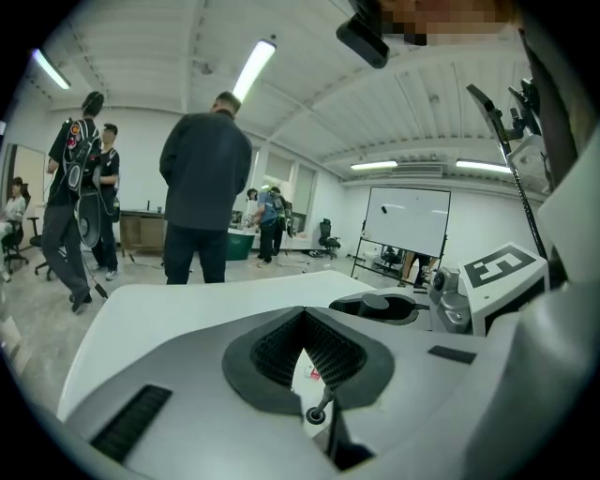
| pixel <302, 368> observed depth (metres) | 0.32 |
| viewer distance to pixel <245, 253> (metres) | 2.58 |
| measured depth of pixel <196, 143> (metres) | 0.51 |
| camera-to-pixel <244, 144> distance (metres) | 0.70 |
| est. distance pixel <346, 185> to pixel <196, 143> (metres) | 4.52 |
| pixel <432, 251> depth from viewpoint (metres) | 1.44 |
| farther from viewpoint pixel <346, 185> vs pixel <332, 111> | pixel <346, 185> |
